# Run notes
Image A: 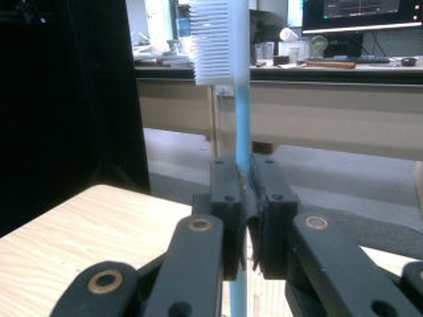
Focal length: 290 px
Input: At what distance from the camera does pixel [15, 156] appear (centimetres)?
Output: 119.2
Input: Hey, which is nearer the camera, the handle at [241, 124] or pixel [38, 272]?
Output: handle at [241, 124]
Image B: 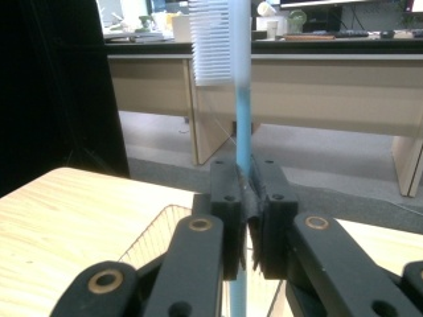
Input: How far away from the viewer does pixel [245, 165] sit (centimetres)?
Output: 10.4
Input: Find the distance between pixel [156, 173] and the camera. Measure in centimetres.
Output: 188.8
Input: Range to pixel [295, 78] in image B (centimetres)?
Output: 142.5
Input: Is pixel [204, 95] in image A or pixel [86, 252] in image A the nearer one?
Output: pixel [86, 252] in image A
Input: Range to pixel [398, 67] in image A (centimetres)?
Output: 94.8
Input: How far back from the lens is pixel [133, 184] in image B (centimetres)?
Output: 50.7
